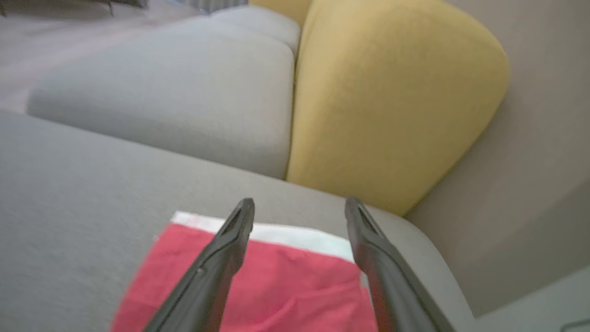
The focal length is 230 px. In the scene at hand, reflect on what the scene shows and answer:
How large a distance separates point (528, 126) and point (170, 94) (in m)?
0.688

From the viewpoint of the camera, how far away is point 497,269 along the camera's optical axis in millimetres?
373

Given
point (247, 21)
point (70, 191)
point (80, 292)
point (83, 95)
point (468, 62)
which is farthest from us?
point (247, 21)

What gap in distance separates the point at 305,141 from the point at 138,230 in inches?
13.56

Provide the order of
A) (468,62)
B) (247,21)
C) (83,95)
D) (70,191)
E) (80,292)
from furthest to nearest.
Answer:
1. (247,21)
2. (83,95)
3. (468,62)
4. (70,191)
5. (80,292)

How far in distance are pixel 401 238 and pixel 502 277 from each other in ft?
0.565

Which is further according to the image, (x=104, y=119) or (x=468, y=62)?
(x=104, y=119)

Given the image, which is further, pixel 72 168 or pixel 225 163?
pixel 225 163

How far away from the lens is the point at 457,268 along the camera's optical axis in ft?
1.433

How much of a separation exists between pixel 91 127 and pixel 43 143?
0.166 meters

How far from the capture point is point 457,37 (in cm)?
32.6

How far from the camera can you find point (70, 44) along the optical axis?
1243mm

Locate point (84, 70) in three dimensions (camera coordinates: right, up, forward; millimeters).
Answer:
(-465, 252, 479)

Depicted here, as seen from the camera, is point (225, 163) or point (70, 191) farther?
point (225, 163)

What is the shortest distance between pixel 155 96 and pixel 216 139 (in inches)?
6.52

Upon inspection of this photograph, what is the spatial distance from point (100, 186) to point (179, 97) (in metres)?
0.311

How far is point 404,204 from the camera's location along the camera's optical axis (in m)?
0.515

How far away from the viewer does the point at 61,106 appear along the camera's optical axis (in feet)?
1.377

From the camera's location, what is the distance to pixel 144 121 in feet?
1.472

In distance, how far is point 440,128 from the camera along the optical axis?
15.19 inches

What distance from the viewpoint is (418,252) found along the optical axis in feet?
1.277

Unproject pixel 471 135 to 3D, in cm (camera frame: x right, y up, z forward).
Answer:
(31.1, 8.6, 39.3)

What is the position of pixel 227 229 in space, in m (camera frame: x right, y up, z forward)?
(-0.027, -0.018, 0.088)
